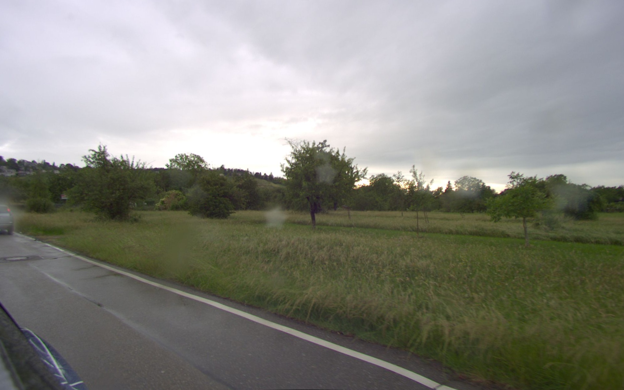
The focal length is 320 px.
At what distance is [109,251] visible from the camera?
948 cm

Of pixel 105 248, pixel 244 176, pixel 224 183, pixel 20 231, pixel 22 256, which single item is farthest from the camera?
pixel 244 176

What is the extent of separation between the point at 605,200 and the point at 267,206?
176ft

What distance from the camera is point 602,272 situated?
6981 mm

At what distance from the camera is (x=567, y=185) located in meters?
33.8

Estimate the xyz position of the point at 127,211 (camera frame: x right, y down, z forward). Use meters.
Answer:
(-13.49, 1.30, 24.40)

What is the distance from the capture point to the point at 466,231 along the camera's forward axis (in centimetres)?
2072

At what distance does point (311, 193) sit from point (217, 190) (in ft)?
43.7

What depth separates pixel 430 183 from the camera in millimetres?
16243

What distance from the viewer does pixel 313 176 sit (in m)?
21.0

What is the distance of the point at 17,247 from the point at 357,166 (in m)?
17.8

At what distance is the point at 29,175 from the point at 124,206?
20979mm

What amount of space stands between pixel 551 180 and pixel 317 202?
28544mm

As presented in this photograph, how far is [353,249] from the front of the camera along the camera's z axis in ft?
32.5

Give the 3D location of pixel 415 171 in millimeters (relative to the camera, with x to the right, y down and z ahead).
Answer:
(6000, -1229, 18021)

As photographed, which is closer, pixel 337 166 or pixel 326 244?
pixel 326 244

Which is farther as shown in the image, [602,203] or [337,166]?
[602,203]

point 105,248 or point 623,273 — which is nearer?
point 623,273

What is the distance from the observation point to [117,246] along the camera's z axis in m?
9.18

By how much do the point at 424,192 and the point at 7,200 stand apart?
220ft

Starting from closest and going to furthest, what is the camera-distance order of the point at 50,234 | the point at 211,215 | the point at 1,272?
1. the point at 1,272
2. the point at 50,234
3. the point at 211,215

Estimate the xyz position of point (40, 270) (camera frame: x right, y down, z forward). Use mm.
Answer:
(-6629, 1859, 8070)

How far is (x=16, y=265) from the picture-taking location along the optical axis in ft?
28.8
